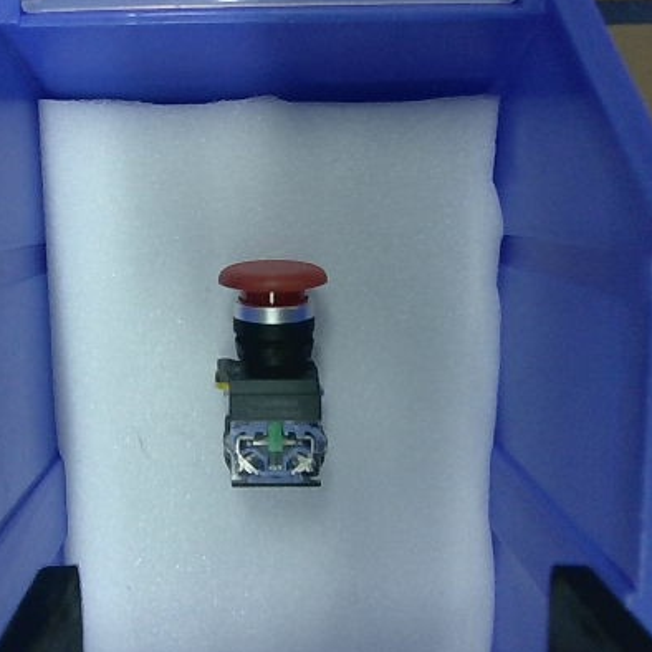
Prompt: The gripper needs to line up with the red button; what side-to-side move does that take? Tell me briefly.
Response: 1.2 cm to the left, approximately.

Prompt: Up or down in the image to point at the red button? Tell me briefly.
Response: It's up.

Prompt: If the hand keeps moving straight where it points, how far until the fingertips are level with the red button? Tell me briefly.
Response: About 10.6 cm along the axis.

